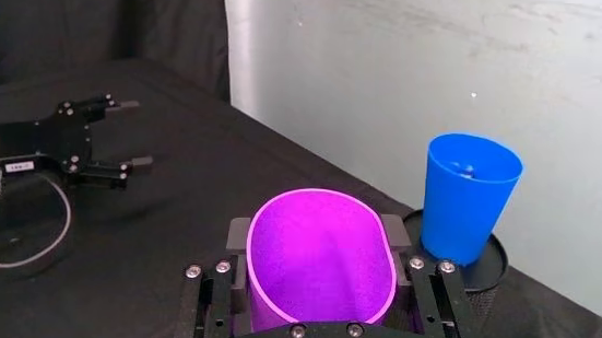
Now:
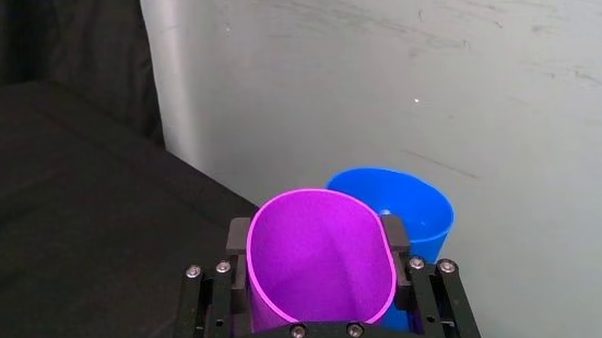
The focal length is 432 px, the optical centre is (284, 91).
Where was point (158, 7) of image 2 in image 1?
[235, 0]
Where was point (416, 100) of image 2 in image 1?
[473, 94]
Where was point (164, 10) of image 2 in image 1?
[240, 3]
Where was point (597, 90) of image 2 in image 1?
out of view
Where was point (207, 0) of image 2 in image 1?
out of view
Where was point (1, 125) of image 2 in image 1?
[118, 93]
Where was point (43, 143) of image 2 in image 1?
[156, 110]
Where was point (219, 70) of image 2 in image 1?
[287, 60]
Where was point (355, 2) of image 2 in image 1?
[424, 6]
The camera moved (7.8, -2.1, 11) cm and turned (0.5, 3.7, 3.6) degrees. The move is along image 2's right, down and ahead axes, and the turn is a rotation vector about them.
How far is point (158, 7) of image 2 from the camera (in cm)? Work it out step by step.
Match in image 1: (235, 0)
Lens distortion: small
Without the rotation = (235, 0) rotated by (-0.5, -3.7, -3.6) degrees = (201, 7)
Shift in x = 201 − 158 = 43 px
Pixels from centre = 201 − 284 = -83 px
Depth = (focal length × move right − pixels from centre × move ahead) ÷ shift = (432 × 7.8 − (-83) × 11) ÷ 43 = (3369.6 − (-913)) ÷ 43 = 4282.6 ÷ 43 = 99.6 cm
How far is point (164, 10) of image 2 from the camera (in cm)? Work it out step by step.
Match in image 1: (240, 3)
Lens distortion: small
Without the rotation = (240, 3) rotated by (-0.5, -3.7, -3.6) degrees = (206, 10)
Shift in x = 206 − 164 = 42 px
Pixels from centre = 206 − 284 = -78 px
Depth = (focal length × move right − pixels from centre × move ahead) ÷ shift = (432 × 7.8 − (-78) × 11) ÷ 42 = (3369.6 − (-858)) ÷ 42 = 4227.6 ÷ 42 = 100.7 cm
